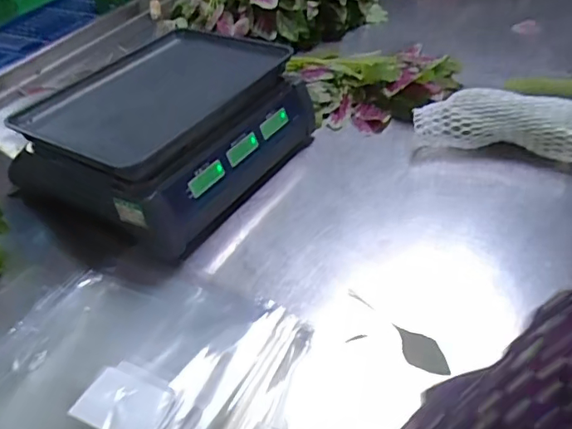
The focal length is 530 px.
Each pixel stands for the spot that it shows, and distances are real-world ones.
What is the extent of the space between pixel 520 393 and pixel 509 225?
39.9 cm

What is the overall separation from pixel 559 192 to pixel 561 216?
0.05 m

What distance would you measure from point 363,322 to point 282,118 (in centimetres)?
32.4

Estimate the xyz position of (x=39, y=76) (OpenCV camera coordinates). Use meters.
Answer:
(-0.494, -0.276, 1.066)

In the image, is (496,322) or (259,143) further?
(259,143)

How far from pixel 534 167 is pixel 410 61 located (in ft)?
0.91

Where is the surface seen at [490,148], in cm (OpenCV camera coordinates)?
(28.9, -9.3, 73.8)

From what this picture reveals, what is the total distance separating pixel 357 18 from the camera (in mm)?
1111

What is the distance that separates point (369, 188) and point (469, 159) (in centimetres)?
15.2

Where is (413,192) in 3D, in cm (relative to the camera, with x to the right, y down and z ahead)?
(17.1, -2.9, 70.2)

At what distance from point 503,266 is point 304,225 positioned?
0.793 ft

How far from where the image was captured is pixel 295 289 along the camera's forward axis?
597mm

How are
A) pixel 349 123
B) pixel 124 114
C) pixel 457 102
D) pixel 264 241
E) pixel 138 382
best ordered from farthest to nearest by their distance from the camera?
1. pixel 124 114
2. pixel 349 123
3. pixel 457 102
4. pixel 264 241
5. pixel 138 382

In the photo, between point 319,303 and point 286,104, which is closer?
point 319,303

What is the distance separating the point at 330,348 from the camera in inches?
20.61

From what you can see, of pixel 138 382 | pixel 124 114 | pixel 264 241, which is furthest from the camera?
pixel 124 114

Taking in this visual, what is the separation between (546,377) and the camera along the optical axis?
277mm

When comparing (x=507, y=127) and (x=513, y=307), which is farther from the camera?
(x=507, y=127)

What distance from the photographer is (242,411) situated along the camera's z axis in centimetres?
48.1

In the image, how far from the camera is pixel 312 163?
77.0 cm

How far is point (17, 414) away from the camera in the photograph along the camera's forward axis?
1.652 feet

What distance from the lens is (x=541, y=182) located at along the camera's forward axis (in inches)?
27.42

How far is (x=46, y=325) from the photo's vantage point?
580 millimetres
